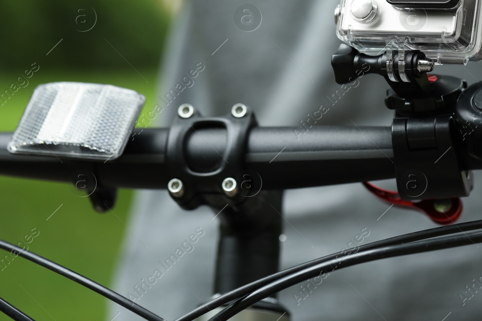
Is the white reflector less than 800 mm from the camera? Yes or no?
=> Yes.
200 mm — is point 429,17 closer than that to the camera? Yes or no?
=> No.
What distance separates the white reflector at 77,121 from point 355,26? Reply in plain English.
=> Close to 164 mm.
